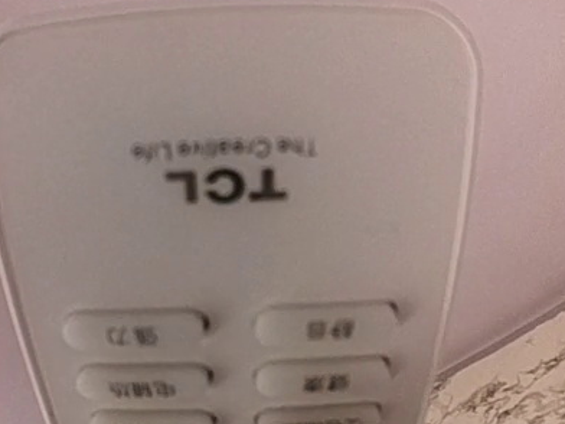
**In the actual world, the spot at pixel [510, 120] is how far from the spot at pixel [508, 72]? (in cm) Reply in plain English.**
Measured point to point, the spot at pixel [510, 120] and the spot at pixel [508, 72] are 5.5 centimeters apart.

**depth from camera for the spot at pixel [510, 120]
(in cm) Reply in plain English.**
In camera coordinates, the spot at pixel [510, 120] has a depth of 48.3 centimeters.

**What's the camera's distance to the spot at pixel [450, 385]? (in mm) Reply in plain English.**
The z-distance from the camera to the spot at pixel [450, 385] is 749 millimeters.

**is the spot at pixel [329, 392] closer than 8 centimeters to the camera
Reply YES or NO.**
YES

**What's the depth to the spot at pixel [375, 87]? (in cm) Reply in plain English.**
The range from the camera to the spot at pixel [375, 87] is 5.1 centimeters.

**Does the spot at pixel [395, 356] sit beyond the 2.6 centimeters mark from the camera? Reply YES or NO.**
YES

